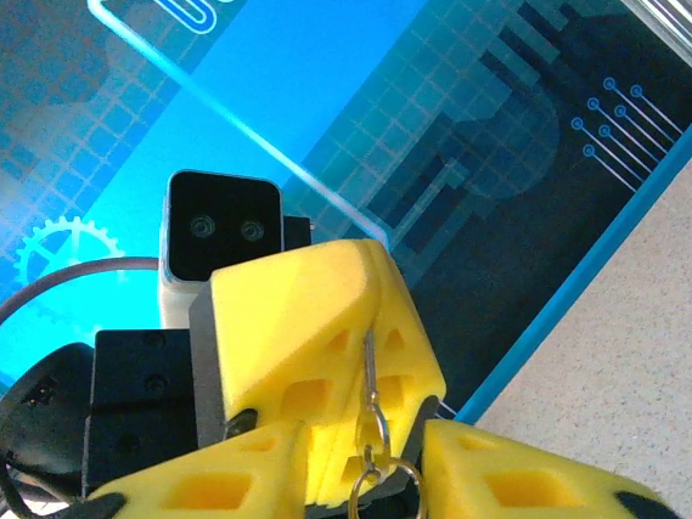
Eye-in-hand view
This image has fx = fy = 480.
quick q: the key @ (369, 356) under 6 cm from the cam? No
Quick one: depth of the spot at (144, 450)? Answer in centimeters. 12.9 cm
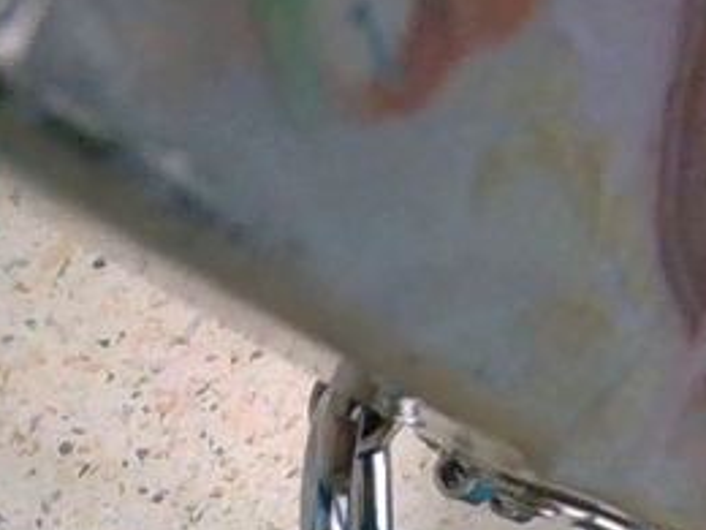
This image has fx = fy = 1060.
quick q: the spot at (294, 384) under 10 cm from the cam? No
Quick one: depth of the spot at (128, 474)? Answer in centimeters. 17.7 cm
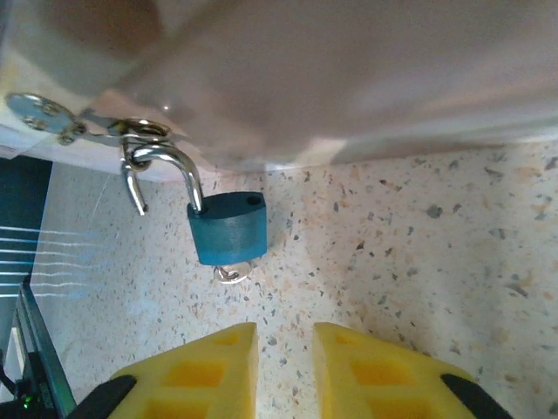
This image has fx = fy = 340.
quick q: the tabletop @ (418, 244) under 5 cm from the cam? No
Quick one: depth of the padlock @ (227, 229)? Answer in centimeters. 10.5 cm
